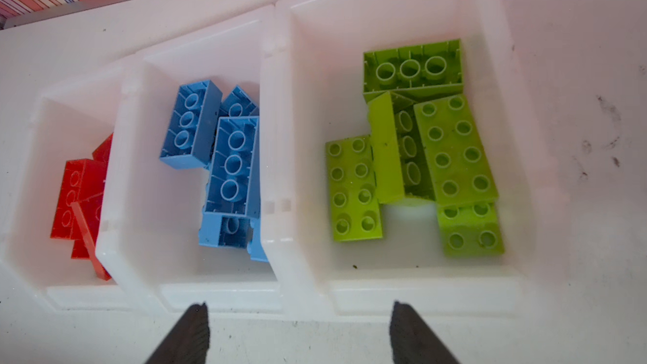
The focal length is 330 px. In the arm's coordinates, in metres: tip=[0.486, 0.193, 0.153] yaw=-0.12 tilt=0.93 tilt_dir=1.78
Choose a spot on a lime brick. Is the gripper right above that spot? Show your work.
Lime brick: at (460, 172)
Going straight down, the gripper lands at: (361, 302)
Gap right in the image: about 0.059 m
Gap up in the image: about 0.063 m
Image right, in the arm's axes = (cos(yaw), sin(yaw)) = (cos(-0.12), sin(-0.12)) = (0.993, -0.120)
Image up, in the arm's axes = (-sin(yaw), cos(yaw)) = (0.120, 0.993)
Move = gap right * image right + gap up * image up = 0.059 * (0.993, -0.120) + 0.063 * (0.120, 0.993) = (0.066, 0.055) m
Target = tip + move = (0.486, 0.193) + (0.066, 0.055) = (0.552, 0.248) m
Distance to move = sqrt(0.066^2 + 0.055^2) = 0.086 m
Lined up (within 0.02 m)? 0.086 >= 0.02, so no
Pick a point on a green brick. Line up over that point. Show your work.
Green brick: at (350, 162)
Going straight down, the gripper lands at: (361, 302)
Gap right in the image: about -0.005 m
Gap up in the image: about 0.077 m
Image right, in the arm's axes = (cos(yaw), sin(yaw)) = (cos(-0.12), sin(-0.12)) = (0.993, -0.120)
Image up, in the arm's axes = (-sin(yaw), cos(yaw)) = (0.120, 0.993)
Move = gap right * image right + gap up * image up = -0.005 * (0.993, -0.120) + 0.077 * (0.120, 0.993) = (0.004, 0.077) m
Target = tip + move = (0.486, 0.193) + (0.004, 0.077) = (0.490, 0.270) m
Distance to move = sqrt(0.004^2 + 0.077^2) = 0.077 m
Lined up already (within 0.02 m)? 0.077 >= 0.02, so no
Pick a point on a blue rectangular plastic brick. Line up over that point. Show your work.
Blue rectangular plastic brick: at (191, 134)
Going straight down, the gripper lands at: (361, 302)
Gap right in the image: about -0.118 m
Gap up in the image: about 0.106 m
Image right, in the arm's axes = (cos(yaw), sin(yaw)) = (cos(-0.12), sin(-0.12)) = (0.993, -0.120)
Image up, in the arm's axes = (-sin(yaw), cos(yaw)) = (0.120, 0.993)
Move = gap right * image right + gap up * image up = -0.118 * (0.993, -0.120) + 0.106 * (0.120, 0.993) = (-0.104, 0.119) m
Target = tip + move = (0.486, 0.193) + (-0.104, 0.119) = (0.382, 0.312) m
Distance to move = sqrt((-0.104)^2 + 0.119^2) = 0.158 m
Lined up already (within 0.02 m)? 0.158 >= 0.02, so no
